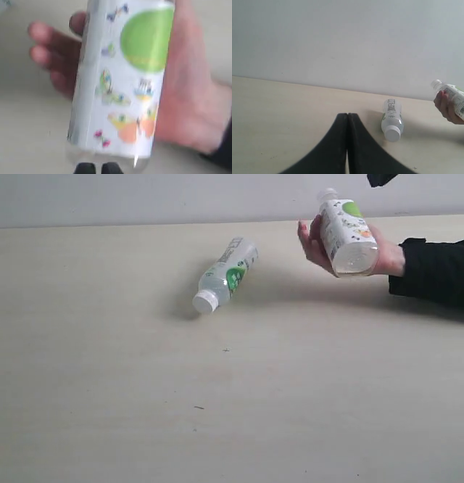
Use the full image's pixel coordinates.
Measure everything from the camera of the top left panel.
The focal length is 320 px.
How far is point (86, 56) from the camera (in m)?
0.191
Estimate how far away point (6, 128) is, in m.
0.365
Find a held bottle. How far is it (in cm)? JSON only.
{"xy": [124, 64], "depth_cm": 18.4}
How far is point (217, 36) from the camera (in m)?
0.363
